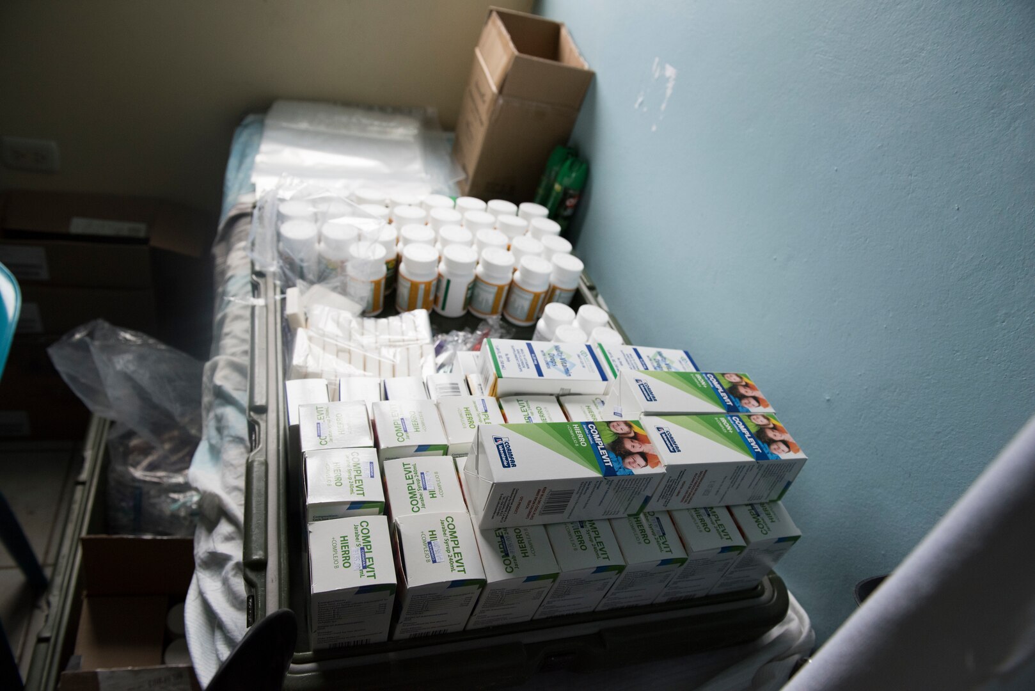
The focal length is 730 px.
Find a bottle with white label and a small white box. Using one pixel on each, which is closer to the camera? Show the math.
Bottle with white label: at (455, 279), depth ≈ 79.7 cm
Small white box: at (721, 460), depth ≈ 54.7 cm
Compare the depths: 54.7 < 79.7
Closer to the camera: small white box
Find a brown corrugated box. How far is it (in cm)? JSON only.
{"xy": [517, 105], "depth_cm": 99.2}
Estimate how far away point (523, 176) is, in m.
1.084
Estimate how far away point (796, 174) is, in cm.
64.4
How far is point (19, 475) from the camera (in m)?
1.096
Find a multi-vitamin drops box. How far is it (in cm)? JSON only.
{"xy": [559, 473], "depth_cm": 50.7}
